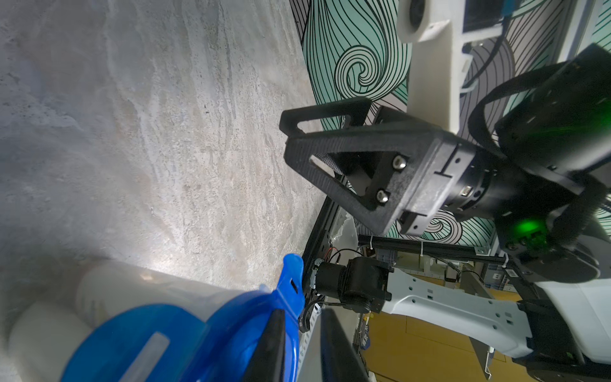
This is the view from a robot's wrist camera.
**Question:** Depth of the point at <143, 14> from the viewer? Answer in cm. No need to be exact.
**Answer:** 18

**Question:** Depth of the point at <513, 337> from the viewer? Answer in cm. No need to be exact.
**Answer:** 30

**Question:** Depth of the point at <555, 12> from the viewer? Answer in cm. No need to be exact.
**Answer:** 33

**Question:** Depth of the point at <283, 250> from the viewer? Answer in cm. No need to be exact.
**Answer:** 36

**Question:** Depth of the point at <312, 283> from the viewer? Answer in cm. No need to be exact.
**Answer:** 43

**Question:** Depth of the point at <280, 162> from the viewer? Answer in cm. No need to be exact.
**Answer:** 35

